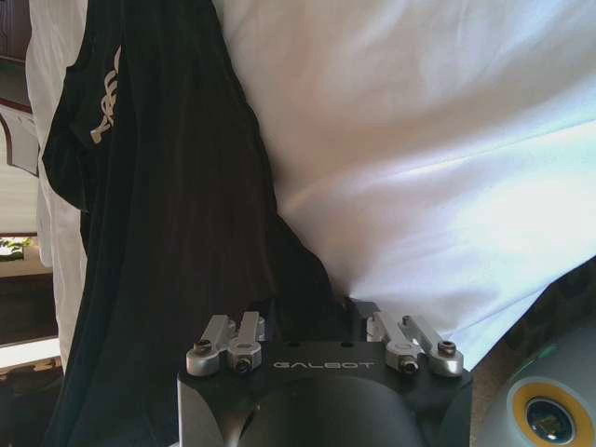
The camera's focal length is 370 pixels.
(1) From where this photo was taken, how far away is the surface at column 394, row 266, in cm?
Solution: That's 21.0 cm.
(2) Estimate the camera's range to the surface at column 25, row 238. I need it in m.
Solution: Roughly 4.322 m.
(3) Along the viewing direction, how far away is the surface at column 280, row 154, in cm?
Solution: Maybe 24.7 cm.
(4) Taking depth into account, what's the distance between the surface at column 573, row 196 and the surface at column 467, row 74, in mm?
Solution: ~78 mm
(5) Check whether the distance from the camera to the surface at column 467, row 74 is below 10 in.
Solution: yes
